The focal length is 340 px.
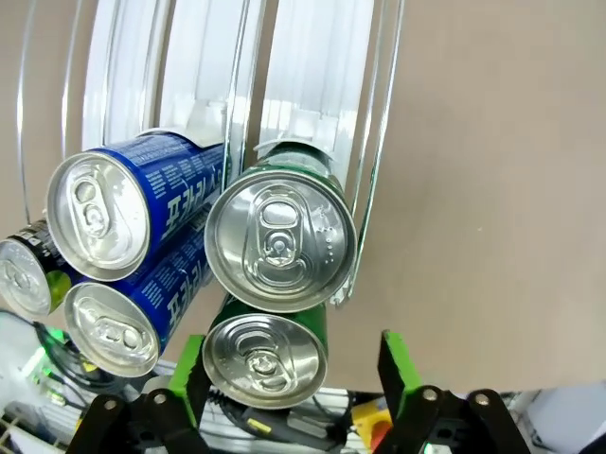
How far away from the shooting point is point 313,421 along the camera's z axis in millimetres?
511

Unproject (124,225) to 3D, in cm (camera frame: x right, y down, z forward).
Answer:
(-6.5, -0.4, 11.3)

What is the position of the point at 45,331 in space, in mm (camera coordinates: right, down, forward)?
(-463, 172, 480)

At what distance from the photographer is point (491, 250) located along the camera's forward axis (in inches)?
10.39

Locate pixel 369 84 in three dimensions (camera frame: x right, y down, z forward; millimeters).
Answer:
(46, -106, 223)

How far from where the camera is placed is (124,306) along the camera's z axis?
0.125 m

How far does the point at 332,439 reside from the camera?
49.5 cm

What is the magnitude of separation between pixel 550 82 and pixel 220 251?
0.284 metres

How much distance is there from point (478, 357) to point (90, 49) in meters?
0.451

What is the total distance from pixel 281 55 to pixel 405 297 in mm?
214

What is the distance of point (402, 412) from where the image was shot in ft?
0.290

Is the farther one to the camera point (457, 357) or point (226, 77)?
point (457, 357)

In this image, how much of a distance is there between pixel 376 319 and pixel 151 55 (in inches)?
11.05

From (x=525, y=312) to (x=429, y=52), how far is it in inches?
10.02

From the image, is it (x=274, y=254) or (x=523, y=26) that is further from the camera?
(x=523, y=26)

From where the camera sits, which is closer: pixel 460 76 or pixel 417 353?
pixel 460 76

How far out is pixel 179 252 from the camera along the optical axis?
0.169 m

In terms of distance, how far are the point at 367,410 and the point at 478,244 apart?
0.327 m

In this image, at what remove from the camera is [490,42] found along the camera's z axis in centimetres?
20.6

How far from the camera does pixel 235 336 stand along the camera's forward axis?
127 millimetres

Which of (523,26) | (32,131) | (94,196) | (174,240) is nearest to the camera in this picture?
(94,196)

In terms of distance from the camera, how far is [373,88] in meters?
0.224

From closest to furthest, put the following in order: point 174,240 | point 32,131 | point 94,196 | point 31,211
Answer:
point 94,196 < point 174,240 < point 32,131 < point 31,211
